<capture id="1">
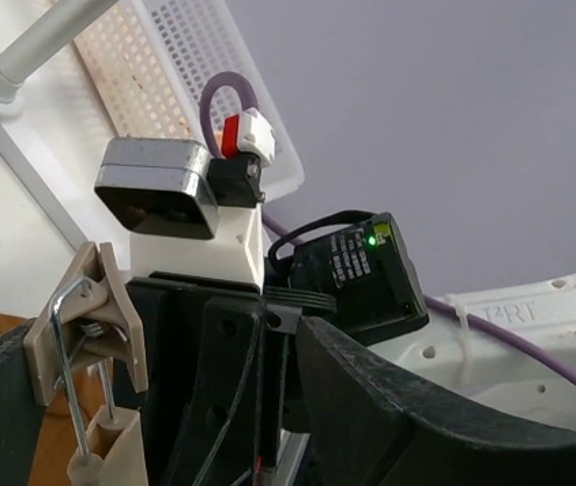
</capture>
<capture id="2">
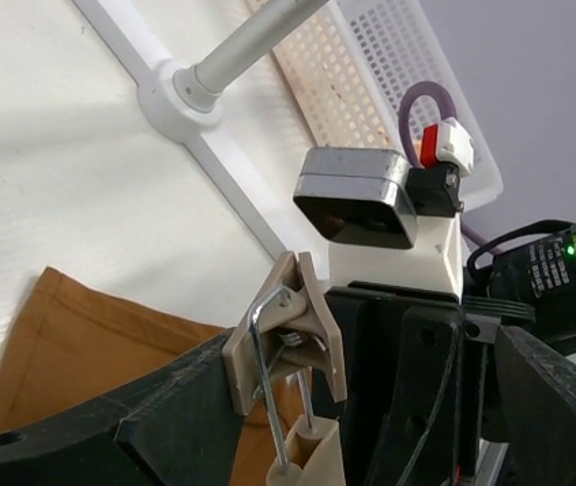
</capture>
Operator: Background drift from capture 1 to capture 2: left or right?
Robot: right
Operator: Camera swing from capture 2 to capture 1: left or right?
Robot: right
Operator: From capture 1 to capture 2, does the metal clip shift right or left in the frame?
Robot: right
